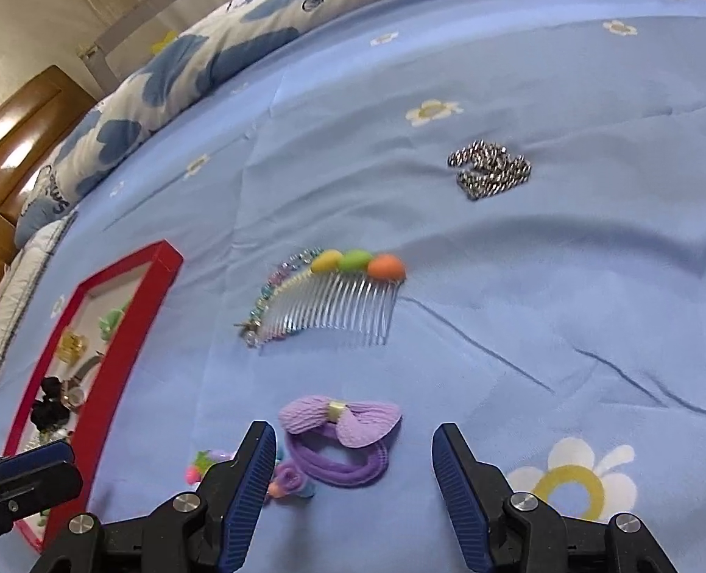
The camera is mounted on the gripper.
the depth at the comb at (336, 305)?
20 cm.

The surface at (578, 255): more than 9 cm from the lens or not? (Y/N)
Y.

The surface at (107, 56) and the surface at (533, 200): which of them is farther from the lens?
The surface at (107, 56).

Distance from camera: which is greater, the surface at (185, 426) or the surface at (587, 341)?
The surface at (185, 426).

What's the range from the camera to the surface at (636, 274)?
13 cm.

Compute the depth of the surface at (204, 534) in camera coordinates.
6 cm.

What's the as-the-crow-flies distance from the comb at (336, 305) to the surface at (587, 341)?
12 cm.

